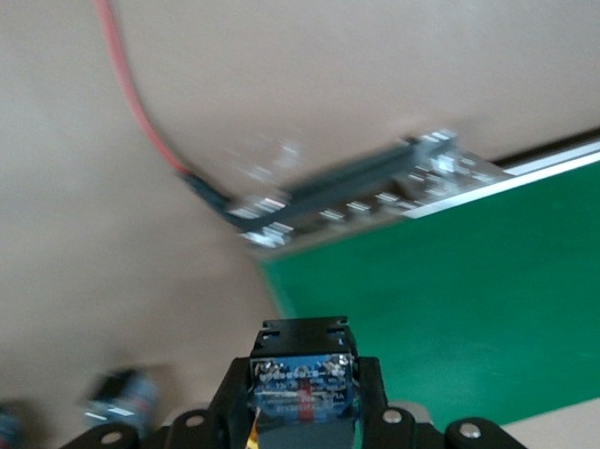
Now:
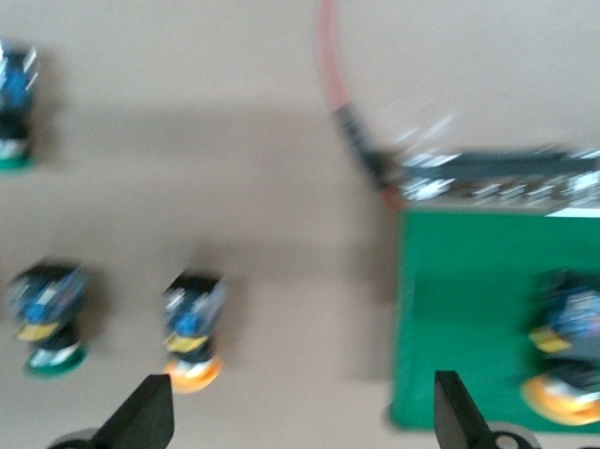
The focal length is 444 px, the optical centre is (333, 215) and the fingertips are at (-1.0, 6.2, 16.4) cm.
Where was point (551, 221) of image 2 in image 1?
[409, 224]
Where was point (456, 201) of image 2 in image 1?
[310, 237]
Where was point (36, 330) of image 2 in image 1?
out of view
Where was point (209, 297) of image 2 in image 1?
[131, 392]
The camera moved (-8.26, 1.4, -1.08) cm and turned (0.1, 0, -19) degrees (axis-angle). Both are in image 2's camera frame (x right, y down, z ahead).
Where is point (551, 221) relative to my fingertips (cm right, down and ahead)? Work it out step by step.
Same point in image 1: (409, 224)
Lens distortion: small
Corrected for the turn = (409, 224) rotated by (-0.1, 0, 19) degrees = (402, 249)
Parallax in x = 402 - 551 = -149 px
Pixels from centre = 402 - 333 = 69 px
Depth = (focal length × move right - pixels from centre × move ahead) / parallax = (444 × (-8.26) - 69 × (-1.08)) / (-149) = (-3667.44 - (-74.52)) / (-149) = -3592.92 / (-149) = 24.1 cm
Right of the camera = (x - centre x) × depth / focal length = (551 - 333) × 24.1 / 444 = 11.8 cm
Down from the camera = (y - centre y) × depth / focal length = (221 - 215) × 24.1 / 444 = 0.3 cm
Offset = (right, down, depth) - fingertips = (11.8, 0.3, 24.1) - (-1.0, 6.2, 16.4) = (12.8, -5.9, 7.7) cm
Is that point where the fingertips would close? no
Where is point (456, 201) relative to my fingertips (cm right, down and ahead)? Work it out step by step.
Same point in image 1: (310, 237)
Lens distortion: small
Corrected for the turn = (310, 237) rotated by (-0.1, 0, 19) degrees = (304, 229)
Parallax in x = 304 - 456 = -152 px
Pixels from centre = 304 - 333 = -29 px
Depth = (focal length × move right - pixels from centre × move ahead) / parallax = (444 × (-8.26) - (-29) × (-1.08)) / (-152) = (-3667.44 - 31.32) / (-152) = -3698.76 / (-152) = 24.3 cm
Right of the camera = (x - centre x) × depth / focal length = (456 - 333) × 24.3 / 444 = 6.7 cm
Down from the camera = (y - centre y) × depth / focal length = (201 - 215) × 24.3 / 444 = -0.8 cm
Offset = (right, down, depth) - fingertips = (6.7, -0.8, 24.3) - (-1.0, 6.2, 16.4) = (7.7, -7.0, 7.9) cm
Is that point where the fingertips would close? no
